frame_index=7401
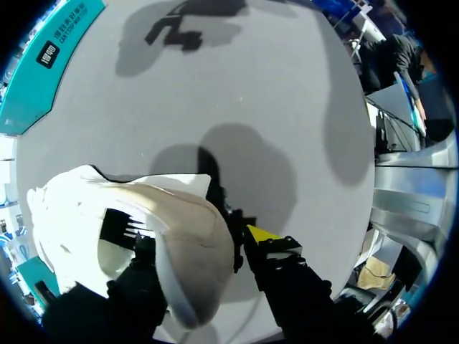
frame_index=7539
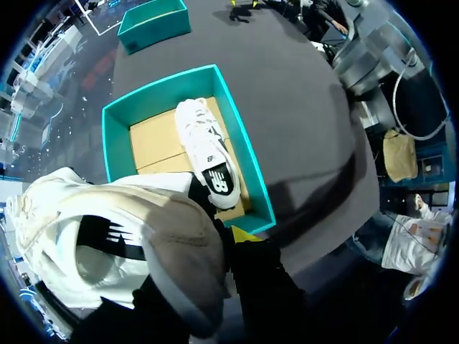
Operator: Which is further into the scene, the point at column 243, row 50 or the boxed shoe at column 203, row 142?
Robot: The point at column 243, row 50
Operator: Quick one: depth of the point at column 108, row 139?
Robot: Roughly 0.271m
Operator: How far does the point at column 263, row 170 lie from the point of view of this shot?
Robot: Roughly 0.411m
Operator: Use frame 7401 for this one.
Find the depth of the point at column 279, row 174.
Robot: Roughly 0.158m
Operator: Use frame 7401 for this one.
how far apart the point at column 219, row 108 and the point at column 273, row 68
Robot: Roughly 0.095m
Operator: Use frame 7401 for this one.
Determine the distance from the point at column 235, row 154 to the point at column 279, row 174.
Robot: Roughly 0.053m
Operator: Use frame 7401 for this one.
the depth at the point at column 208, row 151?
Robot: Roughly 0.151m
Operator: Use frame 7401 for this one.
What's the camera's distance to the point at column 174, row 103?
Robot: Roughly 0.147m
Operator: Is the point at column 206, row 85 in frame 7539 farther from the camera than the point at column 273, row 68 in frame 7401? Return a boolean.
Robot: True
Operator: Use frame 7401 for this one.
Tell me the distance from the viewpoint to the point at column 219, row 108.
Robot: Roughly 0.150m
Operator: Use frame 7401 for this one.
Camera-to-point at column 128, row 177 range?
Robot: Roughly 0.145m
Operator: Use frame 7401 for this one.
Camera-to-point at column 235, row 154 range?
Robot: Roughly 0.153m
